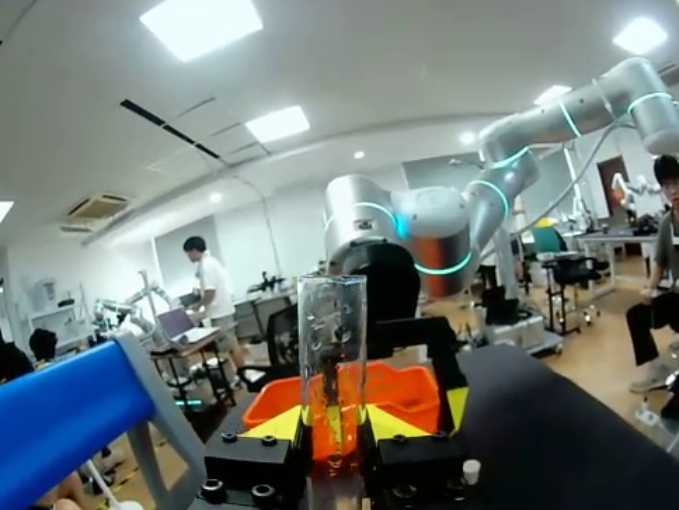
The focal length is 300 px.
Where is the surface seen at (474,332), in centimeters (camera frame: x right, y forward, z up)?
(119.9, 237.1, -64.7)

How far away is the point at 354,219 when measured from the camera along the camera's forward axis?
363 mm

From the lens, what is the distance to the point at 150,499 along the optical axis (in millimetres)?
1012

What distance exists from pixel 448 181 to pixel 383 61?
11.188 feet

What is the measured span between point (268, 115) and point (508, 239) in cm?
249.1

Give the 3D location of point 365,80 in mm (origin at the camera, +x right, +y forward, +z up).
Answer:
(254, 2518, 1691)

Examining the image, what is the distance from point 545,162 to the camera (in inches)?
191.64

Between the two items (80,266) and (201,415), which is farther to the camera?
(80,266)

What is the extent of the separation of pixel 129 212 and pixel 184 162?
1.58 meters

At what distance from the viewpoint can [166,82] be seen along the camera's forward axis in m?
1.66

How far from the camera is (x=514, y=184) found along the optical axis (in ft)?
1.66

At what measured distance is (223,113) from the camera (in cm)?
242.6

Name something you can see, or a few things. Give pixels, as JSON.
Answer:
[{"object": "test tube", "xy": [331, 365]}]

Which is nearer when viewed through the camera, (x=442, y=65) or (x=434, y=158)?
(x=442, y=65)

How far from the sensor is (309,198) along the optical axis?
17.162ft

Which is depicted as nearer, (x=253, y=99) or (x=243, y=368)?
(x=243, y=368)

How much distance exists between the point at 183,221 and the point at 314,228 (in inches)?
98.86

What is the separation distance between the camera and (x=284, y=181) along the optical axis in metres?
4.81
